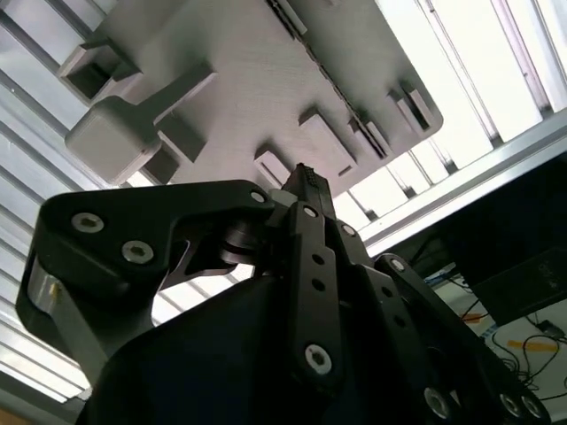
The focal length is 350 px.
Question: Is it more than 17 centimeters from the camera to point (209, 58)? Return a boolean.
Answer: True

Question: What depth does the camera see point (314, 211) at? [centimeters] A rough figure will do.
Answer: Around 12 centimeters

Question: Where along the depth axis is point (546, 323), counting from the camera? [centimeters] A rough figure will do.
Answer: Around 140 centimeters

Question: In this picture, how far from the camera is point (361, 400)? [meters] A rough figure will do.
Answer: Around 0.07 meters

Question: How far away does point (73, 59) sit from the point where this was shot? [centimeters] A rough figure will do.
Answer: Around 22 centimeters

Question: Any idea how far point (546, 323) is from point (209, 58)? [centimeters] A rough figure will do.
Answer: Around 170 centimeters

